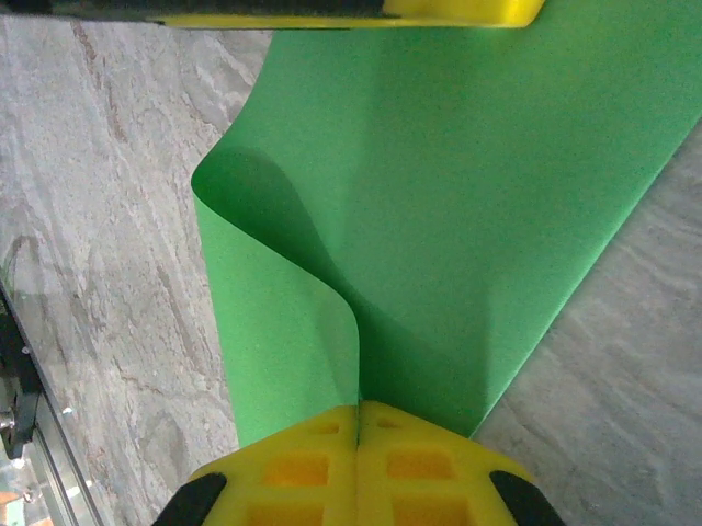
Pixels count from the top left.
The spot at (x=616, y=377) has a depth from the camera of 6.8 centimeters.
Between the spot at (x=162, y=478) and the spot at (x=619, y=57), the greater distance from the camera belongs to the spot at (x=162, y=478).
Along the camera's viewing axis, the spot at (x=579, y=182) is 7.0 centimeters out.
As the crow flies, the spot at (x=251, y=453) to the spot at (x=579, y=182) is 7.0 centimeters.
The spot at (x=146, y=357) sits 17.3 centimeters from the camera.
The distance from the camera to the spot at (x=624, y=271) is 6.7 centimeters.
